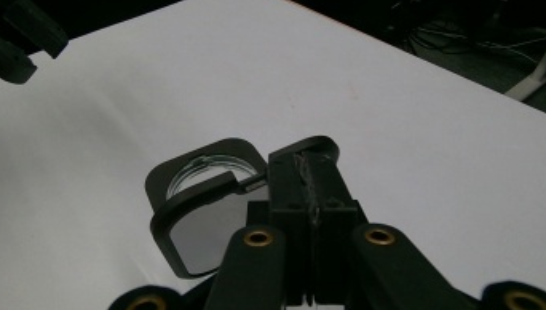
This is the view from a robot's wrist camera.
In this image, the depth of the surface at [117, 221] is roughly 28.9 centimeters.
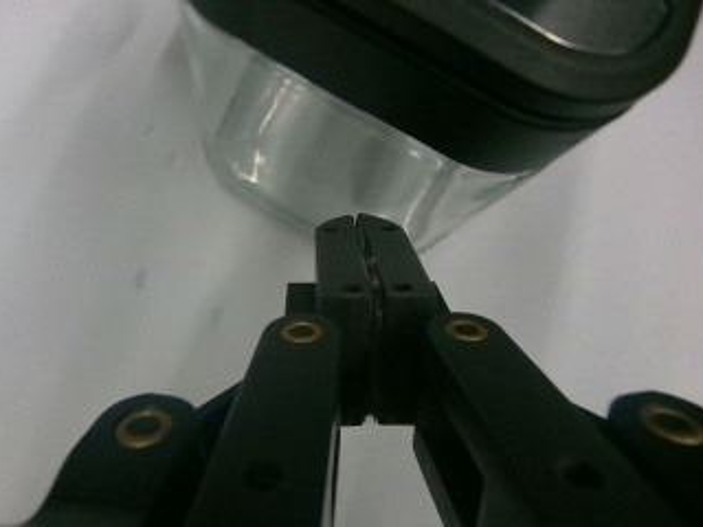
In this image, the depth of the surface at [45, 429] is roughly 11.1 centimeters.
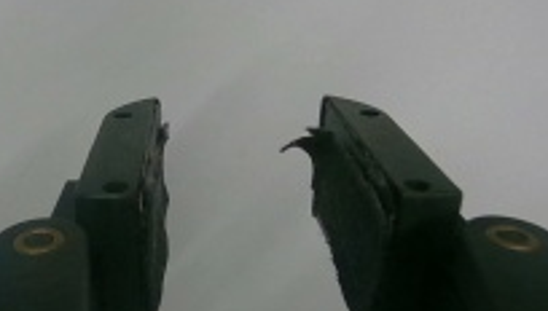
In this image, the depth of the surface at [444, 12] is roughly 17.8 centimeters.
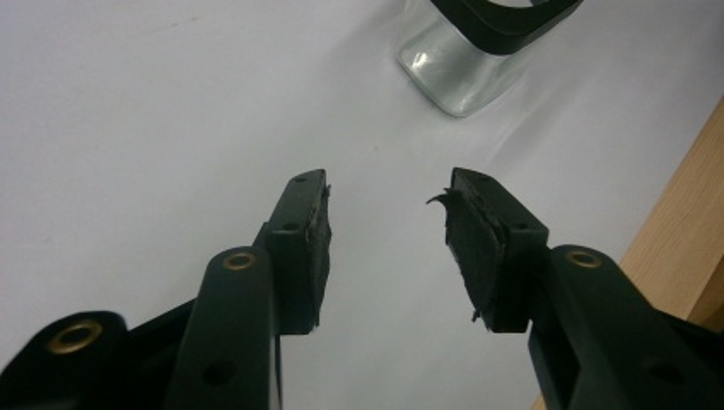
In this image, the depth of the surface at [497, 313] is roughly 8.2 centimeters.
